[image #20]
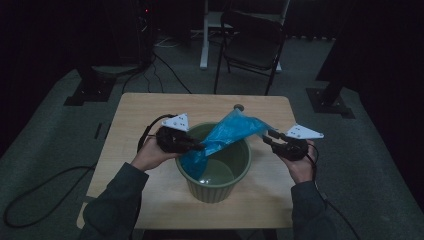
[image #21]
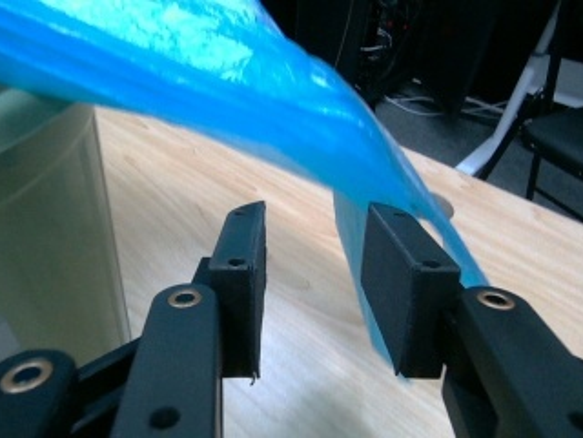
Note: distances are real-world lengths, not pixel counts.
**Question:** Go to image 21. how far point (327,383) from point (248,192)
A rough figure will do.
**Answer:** 0.20 m

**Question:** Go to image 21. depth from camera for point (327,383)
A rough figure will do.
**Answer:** 0.25 m

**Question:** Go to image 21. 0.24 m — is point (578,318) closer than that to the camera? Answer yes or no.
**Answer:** no

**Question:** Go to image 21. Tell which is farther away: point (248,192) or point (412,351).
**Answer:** point (248,192)

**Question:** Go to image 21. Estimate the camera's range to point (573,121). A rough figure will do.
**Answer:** 0.98 m

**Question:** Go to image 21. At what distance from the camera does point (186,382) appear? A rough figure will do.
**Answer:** 0.05 m

